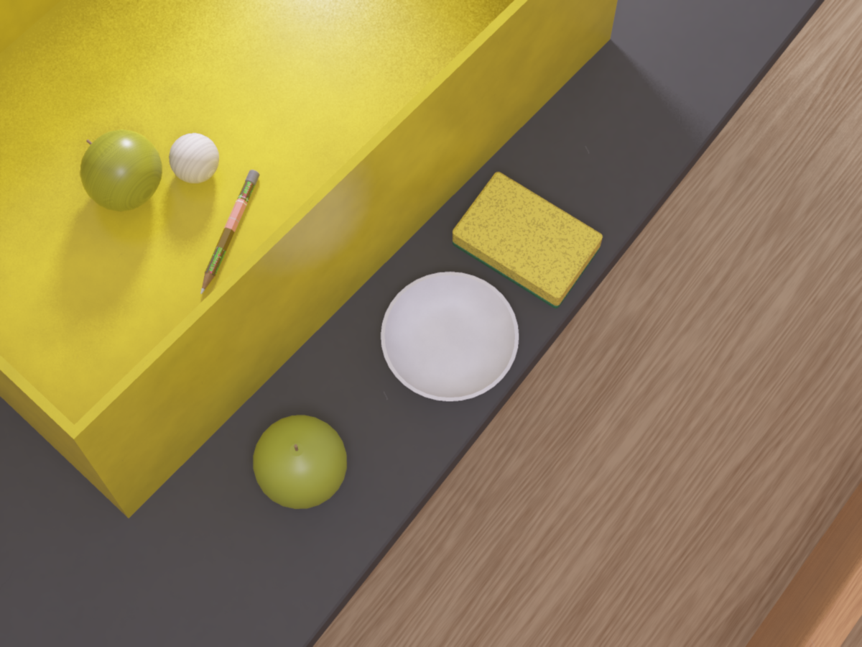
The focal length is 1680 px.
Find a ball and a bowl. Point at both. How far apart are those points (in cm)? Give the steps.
Ball: at (194, 158), depth ≈ 142.7 cm
Bowl: at (450, 336), depth ≈ 141.1 cm
Offset in the image plane ≈ 26.4 cm
Depth offset = 142.7 - 141.1 = 1.6 cm
Distance = sqrt(offset in the image plane^2 + depth offset^2) = sqrt(26.4^2 + 1.6^2) = 26.4 cm
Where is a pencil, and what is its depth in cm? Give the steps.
Pixel: (230, 228)
Opposite edges: (201, 293), (255, 170)
Apparent size = sqrt((255 - 201)^2 + (293 - 170)^2) = 134 px
Actual size ≈ 12.0 cm
Depth = focal length * actual size / apparent size = 1680 * 12.0 / 134 = 150.4 cm
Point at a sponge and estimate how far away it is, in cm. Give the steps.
Pixel: (526, 239)
Opposite edges: (471, 204), (581, 273)
Apparent size = sqrt((581 - 471)^2 + (273 - 204)^2) = 130 px
Actual size ≈ 11.1 cm
Depth = focal length * actual size / apparent size = 1680 * 11.1 / 130 = 143.4 cm
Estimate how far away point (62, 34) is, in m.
1.516
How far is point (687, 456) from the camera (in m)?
2.165
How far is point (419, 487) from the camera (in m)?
1.369
